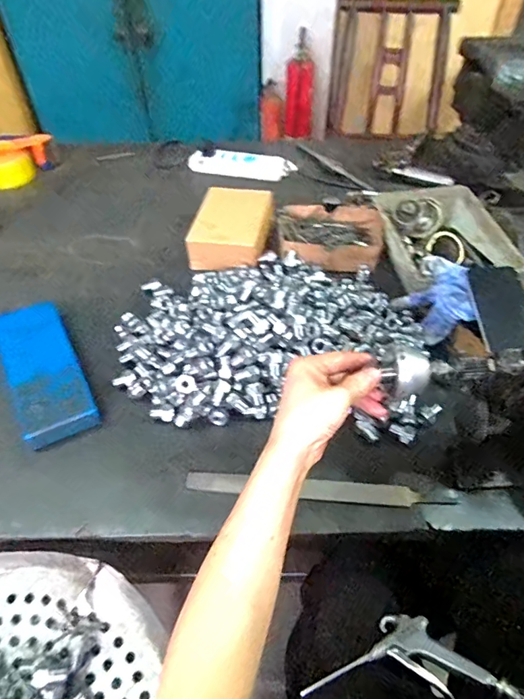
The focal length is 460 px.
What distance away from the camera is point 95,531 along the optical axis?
0.484 meters

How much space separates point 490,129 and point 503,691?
1.020 meters

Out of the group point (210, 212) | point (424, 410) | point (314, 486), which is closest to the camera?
point (314, 486)

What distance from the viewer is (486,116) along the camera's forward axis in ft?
3.325

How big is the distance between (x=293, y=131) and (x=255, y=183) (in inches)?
61.98

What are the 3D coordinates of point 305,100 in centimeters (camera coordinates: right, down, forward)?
(20.4, -116.0, 228.5)

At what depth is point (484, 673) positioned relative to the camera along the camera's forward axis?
46.4 centimetres

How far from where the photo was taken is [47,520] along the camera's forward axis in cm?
49.0

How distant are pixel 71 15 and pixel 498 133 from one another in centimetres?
191.3

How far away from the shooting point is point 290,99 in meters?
2.331

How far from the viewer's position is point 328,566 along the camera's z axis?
60.1 cm

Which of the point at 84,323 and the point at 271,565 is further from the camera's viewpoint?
the point at 84,323

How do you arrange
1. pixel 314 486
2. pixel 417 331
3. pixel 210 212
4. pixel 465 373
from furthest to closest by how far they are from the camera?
1. pixel 210 212
2. pixel 417 331
3. pixel 314 486
4. pixel 465 373

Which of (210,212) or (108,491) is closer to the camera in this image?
(108,491)

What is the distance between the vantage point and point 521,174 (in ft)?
3.366

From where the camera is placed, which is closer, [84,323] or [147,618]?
[147,618]

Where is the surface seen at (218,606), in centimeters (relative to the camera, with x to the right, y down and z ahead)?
(-3.0, 17.7, 29.8)

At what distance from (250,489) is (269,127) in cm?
237.6

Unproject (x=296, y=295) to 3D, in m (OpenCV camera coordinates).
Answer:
(0.045, -0.069, 0.621)

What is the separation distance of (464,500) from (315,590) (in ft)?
0.764

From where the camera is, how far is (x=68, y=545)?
0.478 m

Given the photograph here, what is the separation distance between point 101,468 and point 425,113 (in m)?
1.849

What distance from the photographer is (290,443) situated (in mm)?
363
